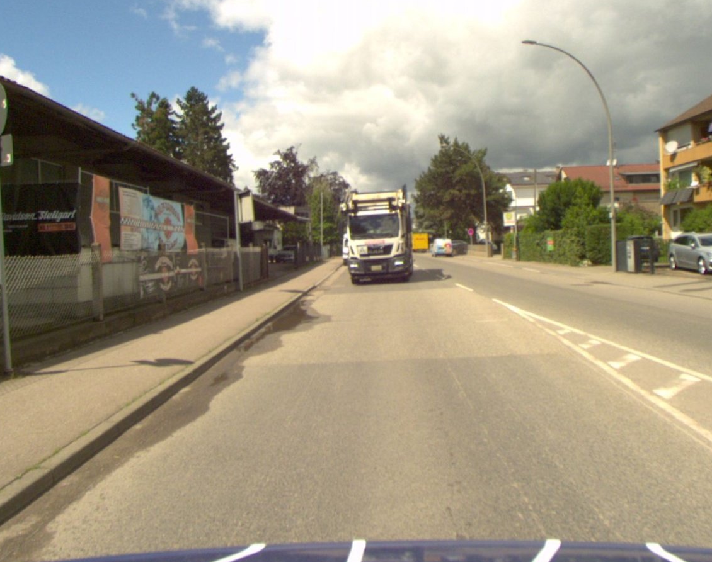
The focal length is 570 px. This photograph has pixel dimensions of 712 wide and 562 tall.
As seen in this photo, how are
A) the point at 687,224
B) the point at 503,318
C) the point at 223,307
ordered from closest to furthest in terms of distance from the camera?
the point at 503,318
the point at 223,307
the point at 687,224

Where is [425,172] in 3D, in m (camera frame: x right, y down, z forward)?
(7.36, -11.48, 59.95)

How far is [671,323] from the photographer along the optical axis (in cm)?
1079

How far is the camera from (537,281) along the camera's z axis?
2246 cm

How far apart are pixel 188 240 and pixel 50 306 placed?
21.1 ft

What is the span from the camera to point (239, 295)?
725 inches

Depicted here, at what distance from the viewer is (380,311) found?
14.1 meters

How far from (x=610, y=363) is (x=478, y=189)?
5131cm

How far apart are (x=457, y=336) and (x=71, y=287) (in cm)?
717

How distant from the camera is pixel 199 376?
7.26 metres

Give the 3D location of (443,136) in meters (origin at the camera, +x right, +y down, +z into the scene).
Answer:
(9.30, -15.46, 60.34)

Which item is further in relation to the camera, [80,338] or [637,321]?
[637,321]

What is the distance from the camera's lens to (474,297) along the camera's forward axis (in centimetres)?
1614

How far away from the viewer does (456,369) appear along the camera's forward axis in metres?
7.54

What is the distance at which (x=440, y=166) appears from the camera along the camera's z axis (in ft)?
198

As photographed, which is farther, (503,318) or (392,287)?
(392,287)

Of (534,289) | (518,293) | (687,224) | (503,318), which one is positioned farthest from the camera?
(687,224)

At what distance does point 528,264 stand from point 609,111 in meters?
12.5

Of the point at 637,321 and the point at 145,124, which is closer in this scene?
the point at 637,321

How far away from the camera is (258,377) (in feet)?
24.7

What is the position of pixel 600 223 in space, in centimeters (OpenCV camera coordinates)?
(1229, -294, 2858)

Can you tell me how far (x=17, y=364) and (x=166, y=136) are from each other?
6814cm

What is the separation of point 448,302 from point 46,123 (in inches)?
422
